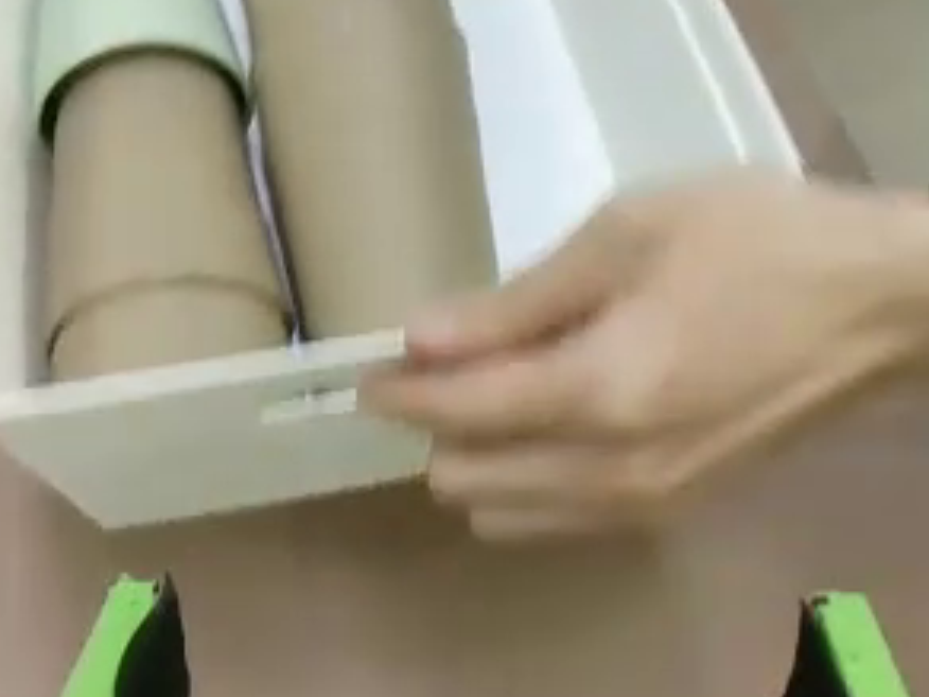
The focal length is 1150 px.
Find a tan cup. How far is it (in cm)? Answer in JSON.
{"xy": [361, 68], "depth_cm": 40.7}
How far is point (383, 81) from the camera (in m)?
0.404
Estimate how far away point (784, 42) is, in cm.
72.2
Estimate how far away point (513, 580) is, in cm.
51.2
